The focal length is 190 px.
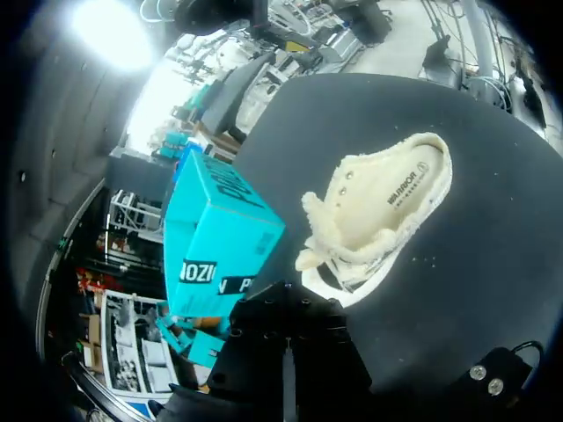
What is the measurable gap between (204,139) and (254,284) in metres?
1.294

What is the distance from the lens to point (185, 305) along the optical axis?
12.18 inches

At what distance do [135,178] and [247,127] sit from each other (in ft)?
5.817

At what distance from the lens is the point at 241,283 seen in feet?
1.188

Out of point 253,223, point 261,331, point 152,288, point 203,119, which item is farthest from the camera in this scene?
point 152,288

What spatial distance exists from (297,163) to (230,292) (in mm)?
306

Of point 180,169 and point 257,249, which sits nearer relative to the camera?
point 257,249

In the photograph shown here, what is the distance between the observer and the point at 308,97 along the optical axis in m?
0.414

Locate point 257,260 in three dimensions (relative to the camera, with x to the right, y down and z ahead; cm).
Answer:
(-5.8, 8.5, 35.2)

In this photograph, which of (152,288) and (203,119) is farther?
(152,288)

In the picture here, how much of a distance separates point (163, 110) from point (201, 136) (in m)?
4.364

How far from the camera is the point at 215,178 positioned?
0.360 meters

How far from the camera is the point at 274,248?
1.172ft

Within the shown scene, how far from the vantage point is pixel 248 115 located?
2563 mm

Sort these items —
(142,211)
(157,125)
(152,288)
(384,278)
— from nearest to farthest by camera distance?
(384,278) → (152,288) → (142,211) → (157,125)

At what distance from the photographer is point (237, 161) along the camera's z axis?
23.10 inches

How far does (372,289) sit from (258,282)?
24.0cm

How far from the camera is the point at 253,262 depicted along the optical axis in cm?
34.9

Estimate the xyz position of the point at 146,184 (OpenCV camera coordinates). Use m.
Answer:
(-1.278, -0.298, 1.318)

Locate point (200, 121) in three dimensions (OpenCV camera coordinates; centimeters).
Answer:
(-99.2, -108.8, 175.5)

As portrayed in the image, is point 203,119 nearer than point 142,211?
Yes

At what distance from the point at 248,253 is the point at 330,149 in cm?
24.5

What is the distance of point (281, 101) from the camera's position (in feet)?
1.663
